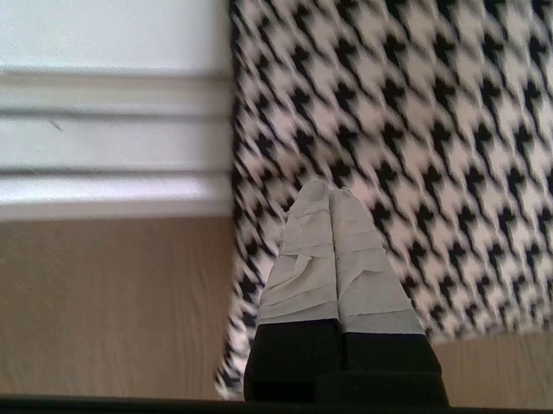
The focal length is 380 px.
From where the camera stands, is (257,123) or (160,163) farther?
(160,163)

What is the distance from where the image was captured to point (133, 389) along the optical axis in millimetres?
347

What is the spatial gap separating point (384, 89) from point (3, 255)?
0.33 meters

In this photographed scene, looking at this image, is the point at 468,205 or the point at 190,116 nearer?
the point at 468,205

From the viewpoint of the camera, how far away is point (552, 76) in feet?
0.59

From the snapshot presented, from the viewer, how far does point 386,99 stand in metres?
0.18

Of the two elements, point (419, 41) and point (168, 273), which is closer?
point (419, 41)

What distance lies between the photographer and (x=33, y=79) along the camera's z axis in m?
0.26

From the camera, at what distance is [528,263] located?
0.682 feet

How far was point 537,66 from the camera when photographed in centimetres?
17.7

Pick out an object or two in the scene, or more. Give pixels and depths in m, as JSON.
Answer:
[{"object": "houndstooth cushion", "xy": [468, 144], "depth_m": 0.186}, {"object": "ridged floor track", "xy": [94, 144], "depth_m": 0.272}]

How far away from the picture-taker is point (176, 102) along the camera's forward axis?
0.27 m

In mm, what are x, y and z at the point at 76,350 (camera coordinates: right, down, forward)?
(-178, 128, 336)

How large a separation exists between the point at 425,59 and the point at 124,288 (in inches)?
11.77

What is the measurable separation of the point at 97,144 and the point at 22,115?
0.05 meters

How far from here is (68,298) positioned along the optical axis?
0.33 metres

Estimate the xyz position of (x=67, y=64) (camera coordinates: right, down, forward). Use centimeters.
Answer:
(-14.2, -9.7, 26.0)

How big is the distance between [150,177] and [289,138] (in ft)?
0.45
